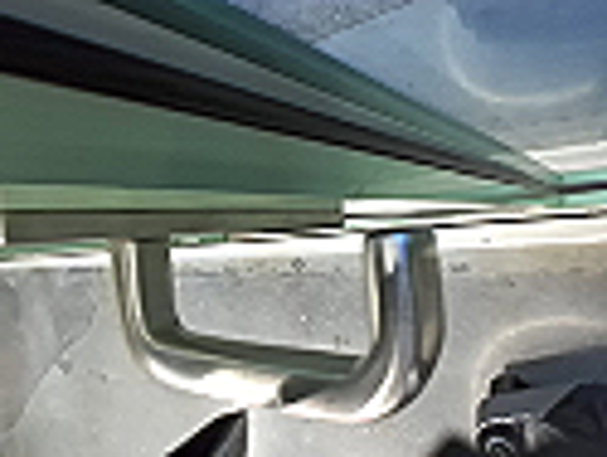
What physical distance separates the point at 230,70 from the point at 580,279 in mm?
1095

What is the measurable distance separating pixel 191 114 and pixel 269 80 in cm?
2.3

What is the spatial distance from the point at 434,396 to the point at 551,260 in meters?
0.493

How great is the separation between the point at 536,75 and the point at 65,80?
0.147m

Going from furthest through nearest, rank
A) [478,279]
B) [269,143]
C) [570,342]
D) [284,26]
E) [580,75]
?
[478,279], [570,342], [580,75], [269,143], [284,26]

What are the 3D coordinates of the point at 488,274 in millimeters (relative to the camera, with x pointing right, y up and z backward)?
(474, -119, -1101)

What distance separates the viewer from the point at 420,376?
139mm

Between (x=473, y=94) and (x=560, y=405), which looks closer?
(x=473, y=94)

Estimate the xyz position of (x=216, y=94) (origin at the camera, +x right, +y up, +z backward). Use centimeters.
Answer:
(-2.0, 3.1, -10.2)

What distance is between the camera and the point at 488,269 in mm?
1100

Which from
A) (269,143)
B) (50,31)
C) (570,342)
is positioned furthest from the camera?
(570,342)

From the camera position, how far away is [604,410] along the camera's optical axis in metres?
0.782

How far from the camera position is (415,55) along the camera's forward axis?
12.4 centimetres

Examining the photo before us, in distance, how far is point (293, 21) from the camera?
0.105 meters

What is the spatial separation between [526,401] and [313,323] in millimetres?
732

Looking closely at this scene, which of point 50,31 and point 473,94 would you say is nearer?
point 50,31

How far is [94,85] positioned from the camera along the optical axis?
0.082 meters

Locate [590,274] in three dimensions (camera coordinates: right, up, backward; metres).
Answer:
(0.650, -0.105, -0.958)

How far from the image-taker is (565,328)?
995mm

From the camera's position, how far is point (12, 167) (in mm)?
108

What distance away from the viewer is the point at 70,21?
75mm

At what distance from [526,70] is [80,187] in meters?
0.147

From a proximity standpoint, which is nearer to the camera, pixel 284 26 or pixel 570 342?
pixel 284 26
